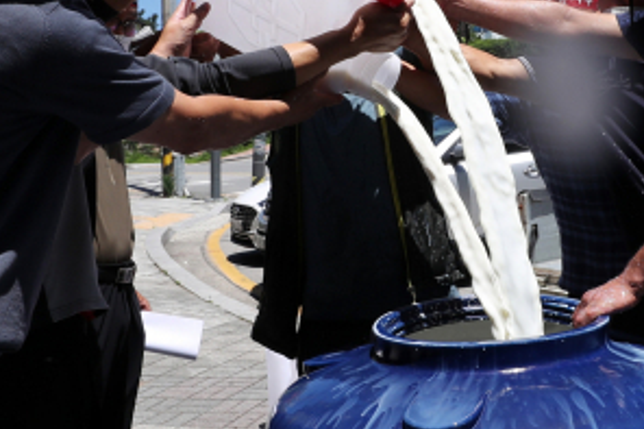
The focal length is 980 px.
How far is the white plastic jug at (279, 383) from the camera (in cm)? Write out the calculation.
Edges: (270, 349), (272, 416)
Physical size ≈ 21.8 cm
Size in pixels = √((272 − 270)² + (416 − 349)²) = 67 px
Distance = focal length × physical size ÷ size in pixels = 980 × 21.8 ÷ 67 = 318.9 cm
